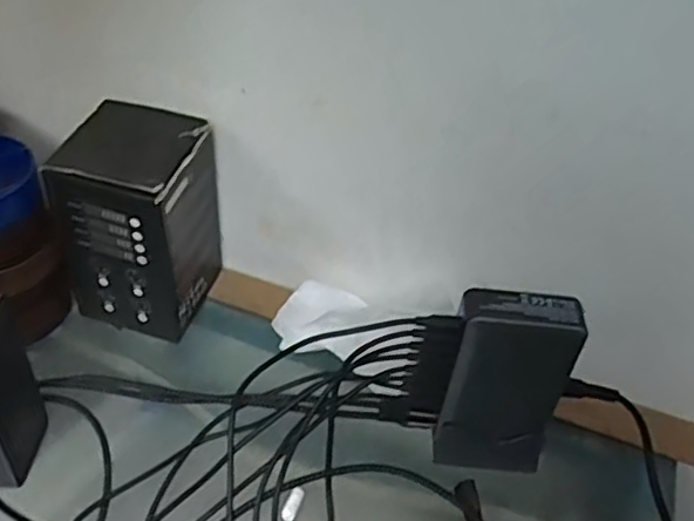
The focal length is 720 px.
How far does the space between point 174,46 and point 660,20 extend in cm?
31.2

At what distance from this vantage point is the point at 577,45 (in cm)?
40.3

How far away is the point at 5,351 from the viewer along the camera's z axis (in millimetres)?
416

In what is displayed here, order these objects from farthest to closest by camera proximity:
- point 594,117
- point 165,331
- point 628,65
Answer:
point 165,331, point 594,117, point 628,65

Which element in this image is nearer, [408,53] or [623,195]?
[408,53]

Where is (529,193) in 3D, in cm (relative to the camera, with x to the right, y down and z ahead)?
(12.1, -4.5, 47.9)

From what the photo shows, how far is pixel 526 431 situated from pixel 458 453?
0.049 meters

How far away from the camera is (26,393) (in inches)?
17.79

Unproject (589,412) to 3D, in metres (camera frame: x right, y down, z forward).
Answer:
(0.176, 0.110, 0.526)

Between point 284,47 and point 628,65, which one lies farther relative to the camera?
point 284,47

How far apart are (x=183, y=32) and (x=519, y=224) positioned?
0.265 metres

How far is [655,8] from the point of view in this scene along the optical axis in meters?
0.371

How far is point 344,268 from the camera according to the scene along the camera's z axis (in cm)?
57.9

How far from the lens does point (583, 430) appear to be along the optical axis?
530 mm

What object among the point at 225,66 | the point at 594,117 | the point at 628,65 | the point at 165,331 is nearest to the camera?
the point at 628,65

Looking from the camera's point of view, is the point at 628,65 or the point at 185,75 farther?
the point at 185,75

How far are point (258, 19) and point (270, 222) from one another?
16.5 cm

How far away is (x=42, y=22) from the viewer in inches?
20.40

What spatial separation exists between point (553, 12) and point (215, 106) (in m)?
0.242

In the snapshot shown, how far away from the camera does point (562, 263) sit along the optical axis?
1.719 feet

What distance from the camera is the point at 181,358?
72.3 cm

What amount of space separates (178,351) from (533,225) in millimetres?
390

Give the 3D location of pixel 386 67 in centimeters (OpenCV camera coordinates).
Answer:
(2.4, -11.8, 44.3)
